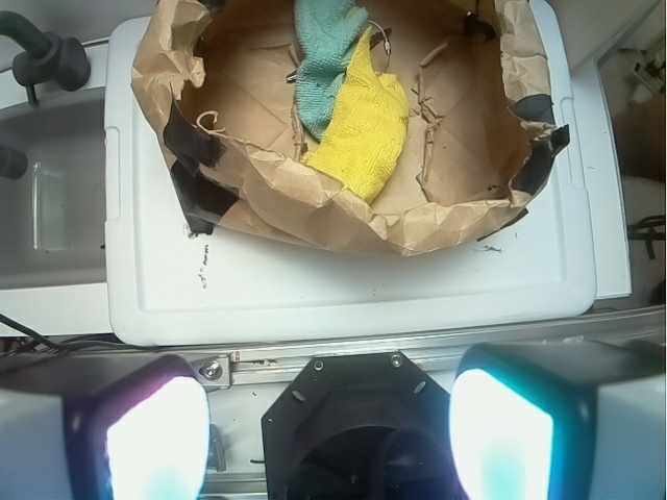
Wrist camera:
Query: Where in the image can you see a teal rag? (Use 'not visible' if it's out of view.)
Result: (324, 61)
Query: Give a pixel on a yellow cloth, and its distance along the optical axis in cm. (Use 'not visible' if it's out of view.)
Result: (366, 131), 25.1 centimetres
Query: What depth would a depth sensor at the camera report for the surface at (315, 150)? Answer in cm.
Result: 28.6 centimetres
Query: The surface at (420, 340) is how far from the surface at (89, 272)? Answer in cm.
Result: 28.2 centimetres
